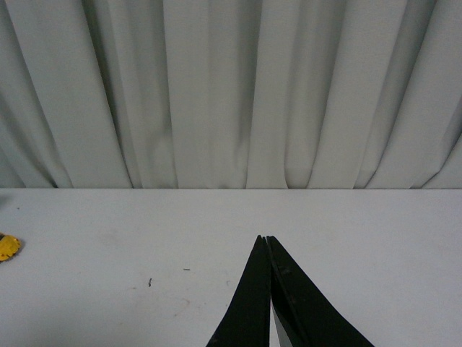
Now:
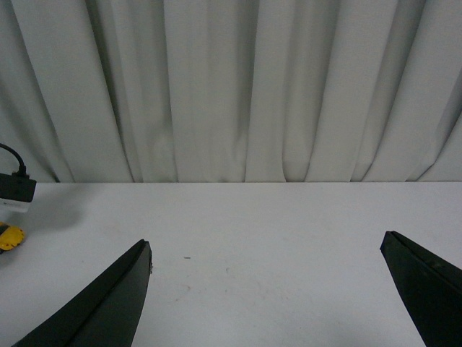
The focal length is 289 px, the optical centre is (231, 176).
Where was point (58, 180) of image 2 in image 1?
[56, 185]
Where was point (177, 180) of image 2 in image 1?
[177, 186]
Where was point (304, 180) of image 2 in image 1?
[307, 187]
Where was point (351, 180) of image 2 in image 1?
[354, 187]
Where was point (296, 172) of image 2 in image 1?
[298, 179]
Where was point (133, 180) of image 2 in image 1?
[132, 186]
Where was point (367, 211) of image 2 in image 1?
[371, 220]
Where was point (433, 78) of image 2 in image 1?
[441, 85]
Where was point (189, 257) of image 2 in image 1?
[189, 269]
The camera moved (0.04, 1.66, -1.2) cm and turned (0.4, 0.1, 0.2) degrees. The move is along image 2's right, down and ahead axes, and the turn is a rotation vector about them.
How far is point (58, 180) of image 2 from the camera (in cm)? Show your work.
In image 1: (56, 185)
Lens distortion: small
Without the rotation = (56, 185) rotated by (-0.4, -0.1, -0.2) degrees = (55, 188)
Shift in y = 188 - 180 = 8 px, too small to triangulate
Depth by eye ~ 60.9 cm
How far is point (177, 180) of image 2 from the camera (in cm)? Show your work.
In image 1: (177, 186)
Lens distortion: small
Without the rotation = (177, 186) rotated by (-0.4, -0.1, -0.2) degrees = (177, 188)
Shift in y = 188 - 180 = 8 px, too small to triangulate
Depth by eye ~ 61.0 cm
